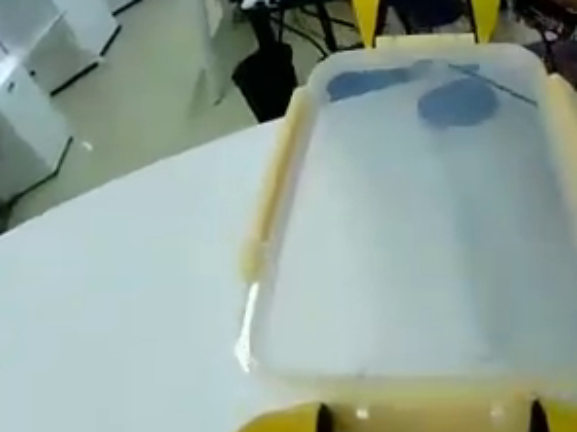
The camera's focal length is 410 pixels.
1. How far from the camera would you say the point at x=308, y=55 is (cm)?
201.8 cm
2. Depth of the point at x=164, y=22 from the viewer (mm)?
3329 mm
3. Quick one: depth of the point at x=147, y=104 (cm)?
246.6 cm
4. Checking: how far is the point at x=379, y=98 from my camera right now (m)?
0.230 m
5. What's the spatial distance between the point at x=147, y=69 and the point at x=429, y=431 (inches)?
124.2 in
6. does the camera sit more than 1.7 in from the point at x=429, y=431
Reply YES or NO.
YES
